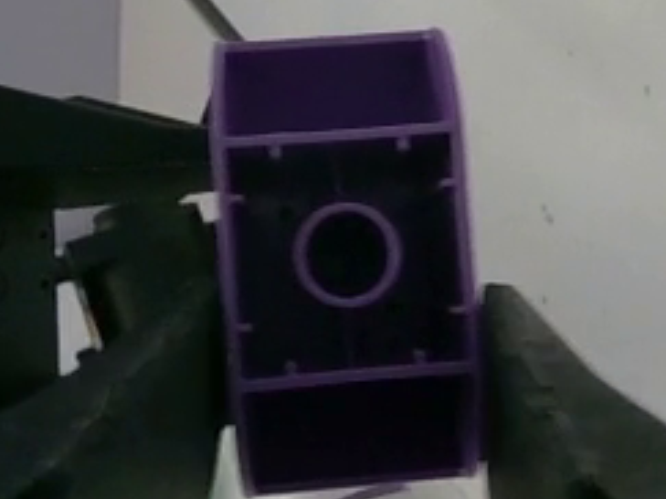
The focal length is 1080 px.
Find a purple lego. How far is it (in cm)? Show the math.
Location: (333, 132)
Edges: (328, 39), (365, 481)
Size in the image = sqrt((365 - 328)^2 + (481 - 39)^2) = 444 px
Real size ≈ 6.0 cm
Distance from the camera = focal length * real size / size in the image = 1080 * 6.0 / 444 = 14.6 cm
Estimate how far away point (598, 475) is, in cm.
8.0
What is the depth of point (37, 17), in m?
0.771
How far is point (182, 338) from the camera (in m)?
0.118
